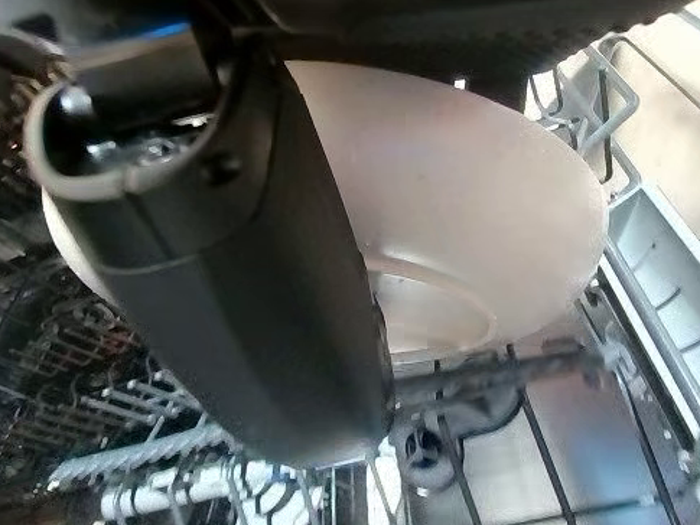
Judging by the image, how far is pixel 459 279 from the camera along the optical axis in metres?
0.097

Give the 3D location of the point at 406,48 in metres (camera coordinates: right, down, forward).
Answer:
(0.009, -0.033, 0.065)

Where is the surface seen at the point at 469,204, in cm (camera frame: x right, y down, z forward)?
(2.5, -1.2, 8.9)

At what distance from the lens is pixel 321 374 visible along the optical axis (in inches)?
2.93

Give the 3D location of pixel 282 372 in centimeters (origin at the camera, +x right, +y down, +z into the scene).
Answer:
(-1.0, 1.7, 7.0)

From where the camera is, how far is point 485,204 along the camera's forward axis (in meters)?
0.089

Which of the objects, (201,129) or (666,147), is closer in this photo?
(201,129)

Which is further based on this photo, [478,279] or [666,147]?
[666,147]

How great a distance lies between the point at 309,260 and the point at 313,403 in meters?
0.031

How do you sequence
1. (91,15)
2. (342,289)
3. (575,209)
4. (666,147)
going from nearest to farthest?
(91,15), (342,289), (575,209), (666,147)

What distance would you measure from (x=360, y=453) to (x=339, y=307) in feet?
0.145

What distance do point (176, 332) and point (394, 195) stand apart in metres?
0.046

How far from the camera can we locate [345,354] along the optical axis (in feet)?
0.248

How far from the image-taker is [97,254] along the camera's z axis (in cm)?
5.6

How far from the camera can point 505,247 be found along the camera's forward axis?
0.313ft

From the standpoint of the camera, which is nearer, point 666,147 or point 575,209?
point 575,209

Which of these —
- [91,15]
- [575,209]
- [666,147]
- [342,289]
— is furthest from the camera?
[666,147]

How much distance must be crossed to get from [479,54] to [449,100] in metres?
0.015

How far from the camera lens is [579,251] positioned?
10.1cm

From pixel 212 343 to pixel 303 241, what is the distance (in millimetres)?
20

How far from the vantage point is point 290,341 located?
0.066 meters

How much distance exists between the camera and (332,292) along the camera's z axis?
67mm
